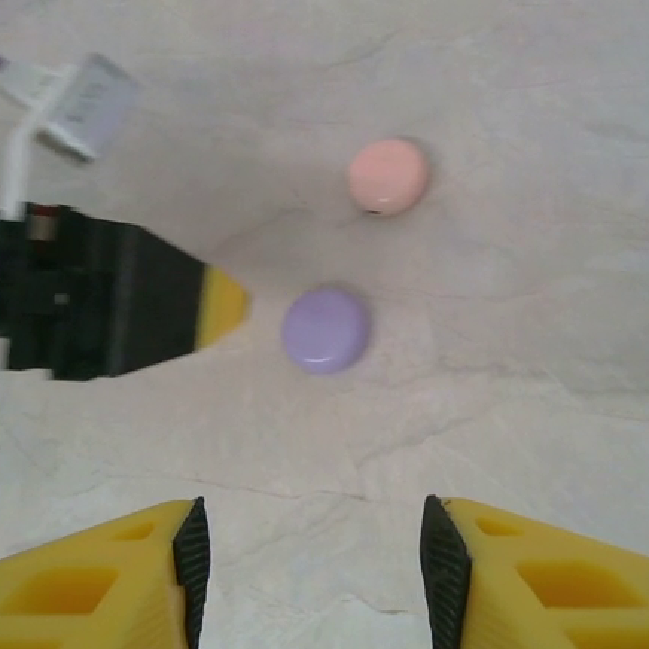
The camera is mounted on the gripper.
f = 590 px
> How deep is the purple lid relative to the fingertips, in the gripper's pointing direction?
8.9 inches
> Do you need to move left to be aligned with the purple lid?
Nope
